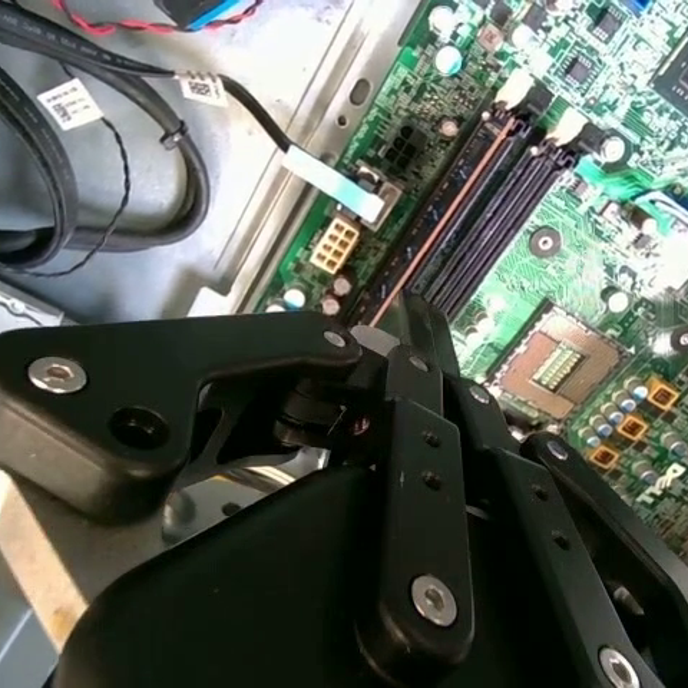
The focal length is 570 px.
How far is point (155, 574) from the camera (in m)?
0.058
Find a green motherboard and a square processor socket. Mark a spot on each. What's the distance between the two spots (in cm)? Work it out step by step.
Green motherboard: at (651, 308), depth ≈ 22.6 cm
Square processor socket: at (561, 361), depth ≈ 23.5 cm
Gap across the image ≈ 4.0 cm
Depth gap = 23.5 - 22.6 = 0.9 cm
Straight-line distance = √(gap across the image² + depth gap²) = √(4.0² + 0.9²) = 4.1 cm
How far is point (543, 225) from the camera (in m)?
0.209
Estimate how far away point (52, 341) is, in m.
0.073
